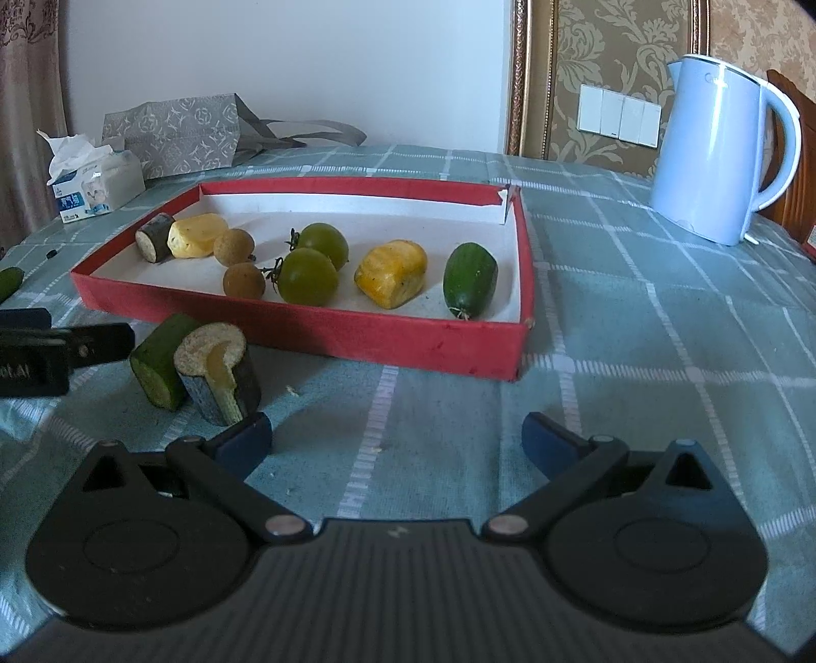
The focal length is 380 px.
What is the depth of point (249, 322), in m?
0.188
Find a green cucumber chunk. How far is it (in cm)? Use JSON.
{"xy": [156, 360], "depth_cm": 15.0}
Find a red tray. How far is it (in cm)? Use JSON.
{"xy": [316, 334], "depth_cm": 18.1}
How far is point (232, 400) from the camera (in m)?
0.151
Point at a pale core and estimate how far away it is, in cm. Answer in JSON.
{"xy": [221, 370], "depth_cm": 14.4}
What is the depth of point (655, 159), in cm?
57.1
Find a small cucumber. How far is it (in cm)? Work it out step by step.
Pixel: (470, 279)
Edges: (444, 276), (495, 286)
Apparent size = √((495 − 444)² + (286 − 276)²) = 52 px
Real size ≈ 2.9 cm
Distance = focal length × real size / apparent size = 380 × 2.9 / 52 = 21.2 cm
